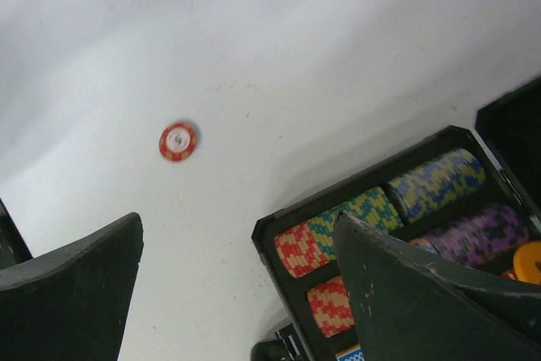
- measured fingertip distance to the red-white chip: 0.226 m
